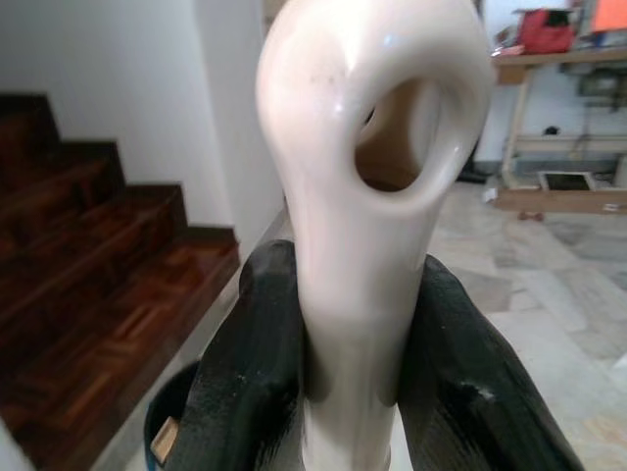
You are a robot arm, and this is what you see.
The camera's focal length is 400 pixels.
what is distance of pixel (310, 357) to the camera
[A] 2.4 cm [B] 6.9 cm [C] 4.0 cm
[B]
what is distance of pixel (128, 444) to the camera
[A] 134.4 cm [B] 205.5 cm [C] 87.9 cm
[C]
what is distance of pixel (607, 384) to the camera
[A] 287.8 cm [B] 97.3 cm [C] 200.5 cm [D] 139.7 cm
[B]
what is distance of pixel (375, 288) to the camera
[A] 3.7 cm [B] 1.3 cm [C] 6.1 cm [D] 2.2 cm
[C]
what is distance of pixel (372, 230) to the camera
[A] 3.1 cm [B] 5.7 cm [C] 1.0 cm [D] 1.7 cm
[B]
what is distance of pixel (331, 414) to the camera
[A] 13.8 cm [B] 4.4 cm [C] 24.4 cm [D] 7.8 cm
[D]
